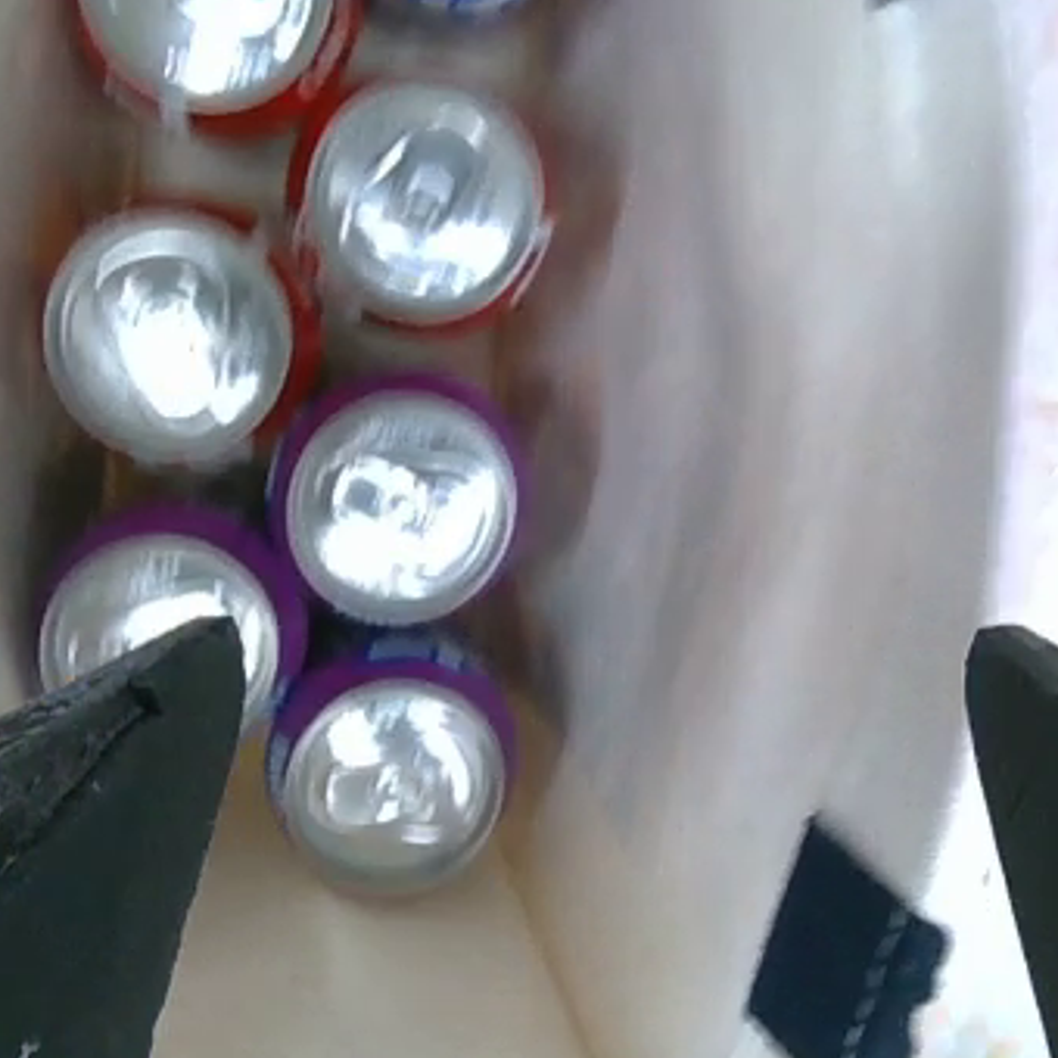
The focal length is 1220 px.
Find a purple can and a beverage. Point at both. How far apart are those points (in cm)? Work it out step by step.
Purple can: at (393, 739), depth ~ 30.2 cm
Beverage: at (421, 182), depth ~ 27.9 cm
Offset in the image plane ~ 13.3 cm
Depth offset = 30.2 - 27.9 = 2.3 cm
Distance = sqrt(offset in the image plane**2 + depth offset**2) = sqrt(13.3**2 + 2.3**2) = 13.5 cm
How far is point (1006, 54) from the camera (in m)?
0.170
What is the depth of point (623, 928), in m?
0.269
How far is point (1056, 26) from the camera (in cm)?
42.8
